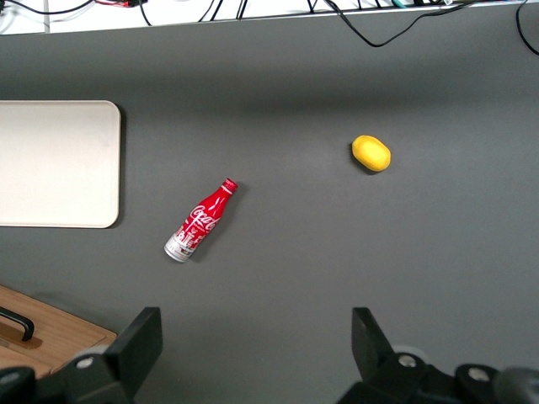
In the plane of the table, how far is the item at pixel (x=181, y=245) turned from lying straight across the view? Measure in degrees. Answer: 50°
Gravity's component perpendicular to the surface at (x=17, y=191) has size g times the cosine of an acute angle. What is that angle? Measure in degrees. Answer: 0°
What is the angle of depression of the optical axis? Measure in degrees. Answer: 87°
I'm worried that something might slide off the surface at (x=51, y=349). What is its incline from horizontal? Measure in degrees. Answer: 89°
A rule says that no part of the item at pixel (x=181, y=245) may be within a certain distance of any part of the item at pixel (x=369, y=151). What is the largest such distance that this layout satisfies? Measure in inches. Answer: 9.6 in
